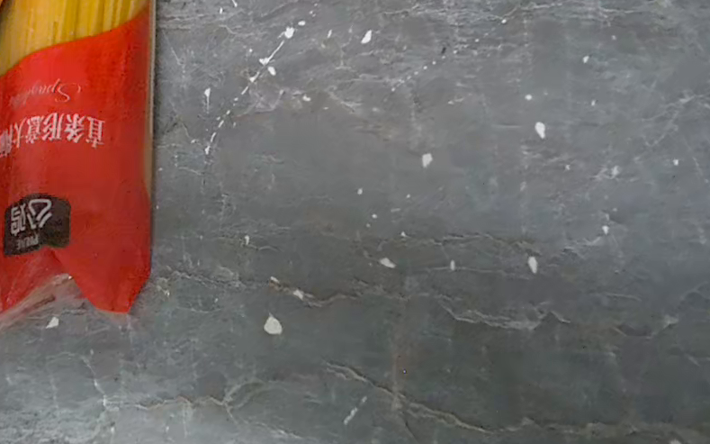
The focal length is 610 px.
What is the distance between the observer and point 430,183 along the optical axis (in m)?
0.282

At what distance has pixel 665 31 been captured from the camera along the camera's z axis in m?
0.309

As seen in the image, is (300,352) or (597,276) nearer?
(300,352)

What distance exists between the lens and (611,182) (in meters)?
0.291

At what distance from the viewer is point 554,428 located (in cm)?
26.8

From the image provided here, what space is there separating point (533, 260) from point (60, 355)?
206 millimetres

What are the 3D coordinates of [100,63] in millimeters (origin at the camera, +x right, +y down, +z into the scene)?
(-109, -63, 240)

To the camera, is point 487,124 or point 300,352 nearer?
point 300,352

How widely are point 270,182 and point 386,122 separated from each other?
0.058 meters

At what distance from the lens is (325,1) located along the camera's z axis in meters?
0.294

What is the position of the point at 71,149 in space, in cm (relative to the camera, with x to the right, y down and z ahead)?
(-11.6, -2.7, 22.8)

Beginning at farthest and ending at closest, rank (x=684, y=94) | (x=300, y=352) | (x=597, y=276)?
(x=684, y=94) > (x=597, y=276) > (x=300, y=352)

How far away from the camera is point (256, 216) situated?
26.9cm

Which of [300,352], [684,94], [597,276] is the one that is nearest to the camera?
[300,352]

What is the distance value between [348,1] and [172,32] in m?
0.086

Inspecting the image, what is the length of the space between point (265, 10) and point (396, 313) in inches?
5.75

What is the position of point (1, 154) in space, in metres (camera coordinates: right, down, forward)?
(-0.151, -0.027, 0.231)

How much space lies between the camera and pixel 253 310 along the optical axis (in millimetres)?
260

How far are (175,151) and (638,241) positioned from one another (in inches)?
7.85

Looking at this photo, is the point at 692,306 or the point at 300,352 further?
the point at 692,306

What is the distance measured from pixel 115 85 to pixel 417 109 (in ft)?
0.444

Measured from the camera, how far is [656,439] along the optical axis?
0.272 m

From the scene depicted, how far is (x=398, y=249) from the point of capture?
27.4cm
